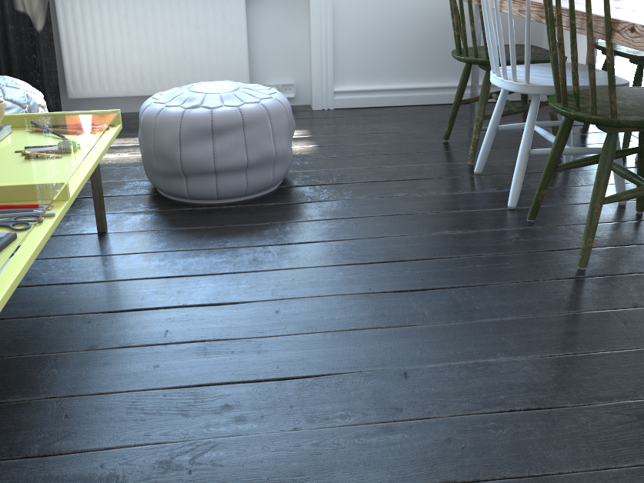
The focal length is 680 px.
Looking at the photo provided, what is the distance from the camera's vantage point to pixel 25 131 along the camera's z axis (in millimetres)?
8837

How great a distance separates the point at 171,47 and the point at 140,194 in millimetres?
1324

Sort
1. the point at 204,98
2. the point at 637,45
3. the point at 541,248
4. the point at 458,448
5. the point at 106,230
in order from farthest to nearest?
the point at 204,98
the point at 106,230
the point at 541,248
the point at 637,45
the point at 458,448

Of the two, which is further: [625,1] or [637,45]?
[625,1]

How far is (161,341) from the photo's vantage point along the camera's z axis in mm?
1696

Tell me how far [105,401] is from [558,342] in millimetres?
1038

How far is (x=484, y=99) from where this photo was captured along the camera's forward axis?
9.10 ft

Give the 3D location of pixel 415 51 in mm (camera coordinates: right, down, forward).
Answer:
(527, -1073, 3727)

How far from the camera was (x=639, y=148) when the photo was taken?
86.8 inches

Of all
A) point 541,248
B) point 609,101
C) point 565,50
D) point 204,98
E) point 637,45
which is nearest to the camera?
point 637,45

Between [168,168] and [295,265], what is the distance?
702 mm

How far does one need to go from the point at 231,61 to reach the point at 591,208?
233 cm

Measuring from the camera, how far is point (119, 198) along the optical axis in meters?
2.58

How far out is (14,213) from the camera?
910 centimetres

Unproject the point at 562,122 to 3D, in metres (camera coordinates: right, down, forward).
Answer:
(0.77, -0.38, 2.12)

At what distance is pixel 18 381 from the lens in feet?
5.13

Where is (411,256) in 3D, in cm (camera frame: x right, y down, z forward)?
(27, 4, 208)

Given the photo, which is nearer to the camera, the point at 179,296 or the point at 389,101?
the point at 179,296

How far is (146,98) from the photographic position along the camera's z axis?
3.80 metres

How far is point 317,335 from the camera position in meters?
1.70

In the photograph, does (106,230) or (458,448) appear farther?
(106,230)

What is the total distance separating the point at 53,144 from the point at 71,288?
762 centimetres

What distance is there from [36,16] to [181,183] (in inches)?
59.8
